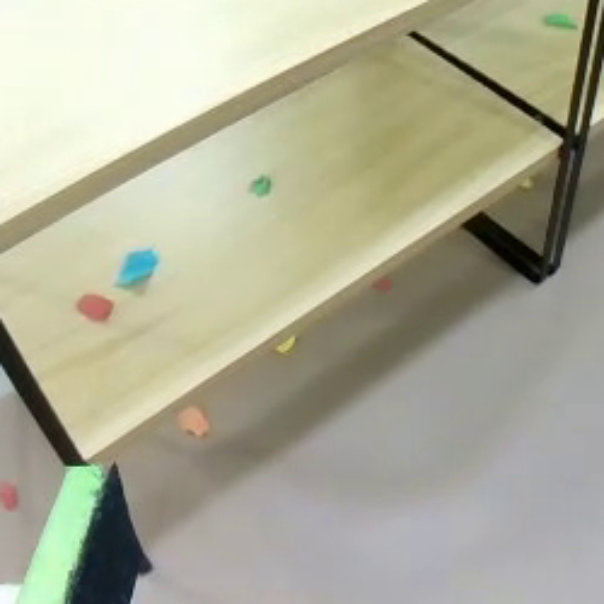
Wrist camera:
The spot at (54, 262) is 16 cm above the tabletop.
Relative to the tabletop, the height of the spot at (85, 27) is 35 cm.
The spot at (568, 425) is 0 cm above the tabletop.
